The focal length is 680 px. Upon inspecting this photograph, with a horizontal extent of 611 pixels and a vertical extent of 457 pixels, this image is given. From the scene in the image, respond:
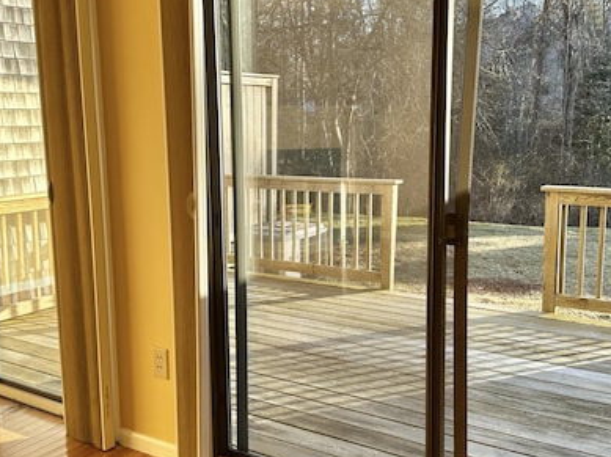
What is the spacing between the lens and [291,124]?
8.10ft

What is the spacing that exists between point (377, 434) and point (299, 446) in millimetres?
362

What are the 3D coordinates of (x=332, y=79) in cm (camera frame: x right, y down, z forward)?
(9, -52, 235)

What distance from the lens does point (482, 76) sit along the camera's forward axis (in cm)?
205

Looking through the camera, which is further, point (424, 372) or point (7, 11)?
point (7, 11)

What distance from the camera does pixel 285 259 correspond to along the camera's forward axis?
2.57 metres

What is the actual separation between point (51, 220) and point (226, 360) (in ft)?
3.22

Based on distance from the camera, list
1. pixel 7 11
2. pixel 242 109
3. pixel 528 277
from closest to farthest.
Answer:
pixel 528 277
pixel 242 109
pixel 7 11

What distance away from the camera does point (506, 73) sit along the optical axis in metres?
2.01

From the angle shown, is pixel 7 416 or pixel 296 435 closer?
pixel 296 435

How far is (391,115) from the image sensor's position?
2234mm

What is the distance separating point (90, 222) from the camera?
280cm

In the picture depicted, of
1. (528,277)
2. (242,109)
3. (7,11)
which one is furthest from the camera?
(7,11)

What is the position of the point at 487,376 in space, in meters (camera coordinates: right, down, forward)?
(0.59, 0.48, 2.20)

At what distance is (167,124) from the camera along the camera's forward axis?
252 centimetres

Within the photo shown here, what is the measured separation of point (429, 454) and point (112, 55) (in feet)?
6.31

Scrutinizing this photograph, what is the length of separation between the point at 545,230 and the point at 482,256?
208 mm

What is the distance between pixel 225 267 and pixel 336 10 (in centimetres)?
105

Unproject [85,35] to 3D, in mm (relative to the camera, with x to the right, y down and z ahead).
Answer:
(-868, -763, 2679)

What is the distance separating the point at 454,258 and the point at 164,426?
1.48 m

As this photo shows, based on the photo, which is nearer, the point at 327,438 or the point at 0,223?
the point at 327,438

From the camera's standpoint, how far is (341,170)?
2364mm

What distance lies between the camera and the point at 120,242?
9.35 feet
